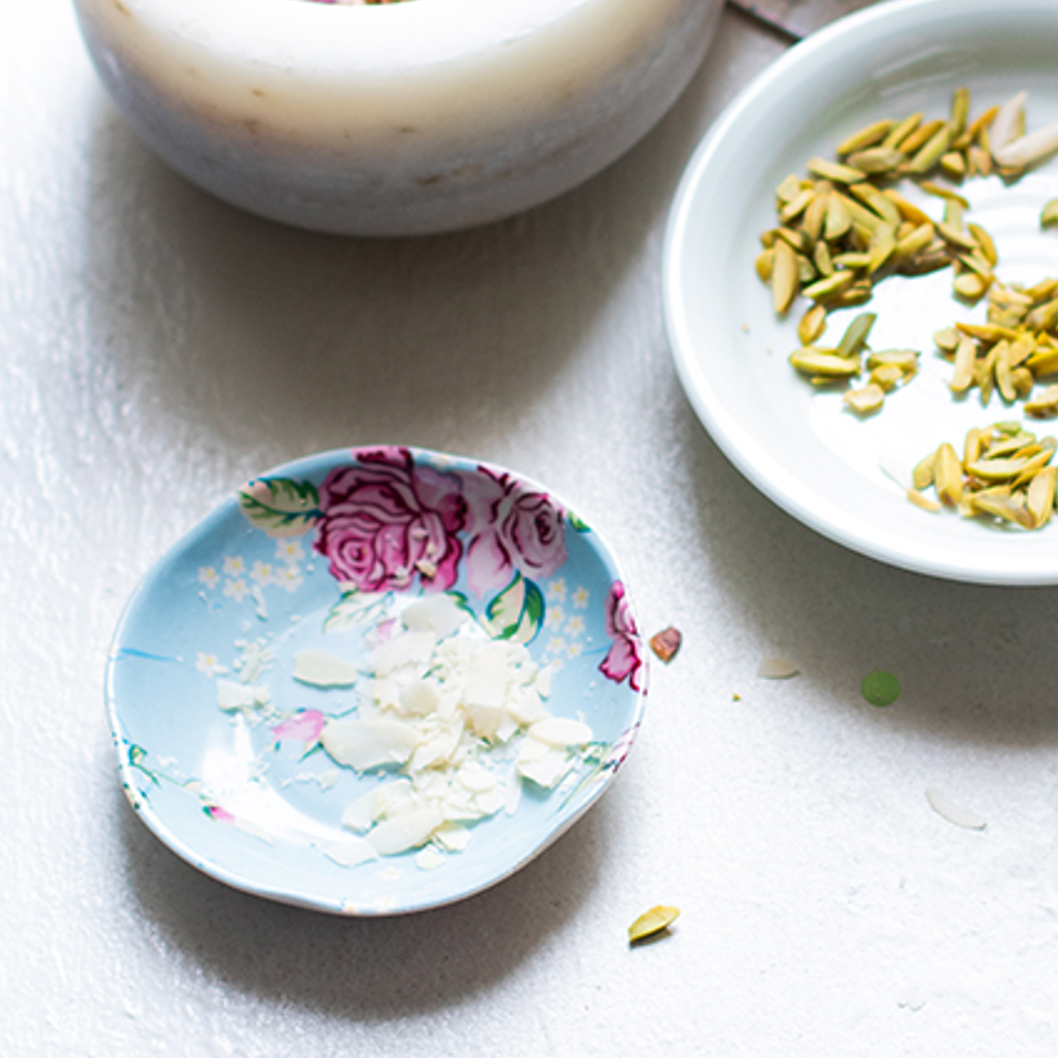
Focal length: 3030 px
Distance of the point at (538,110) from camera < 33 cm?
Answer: no
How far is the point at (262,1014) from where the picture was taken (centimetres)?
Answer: approx. 54.8 cm
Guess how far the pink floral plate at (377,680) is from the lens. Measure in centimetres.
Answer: approx. 56.0 cm
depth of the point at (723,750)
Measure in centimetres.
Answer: approx. 56.9 cm
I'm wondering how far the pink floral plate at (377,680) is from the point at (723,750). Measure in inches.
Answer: approx. 2.6 in
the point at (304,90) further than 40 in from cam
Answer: no
